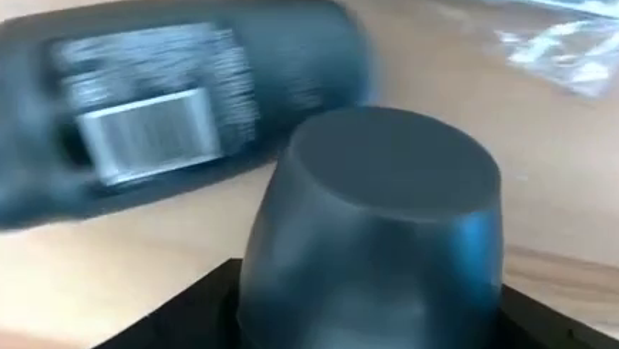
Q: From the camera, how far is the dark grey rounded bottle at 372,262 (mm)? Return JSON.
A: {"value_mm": 67}
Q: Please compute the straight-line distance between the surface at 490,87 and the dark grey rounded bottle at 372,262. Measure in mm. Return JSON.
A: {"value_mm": 60}
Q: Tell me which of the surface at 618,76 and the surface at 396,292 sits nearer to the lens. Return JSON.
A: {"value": "surface at 396,292"}
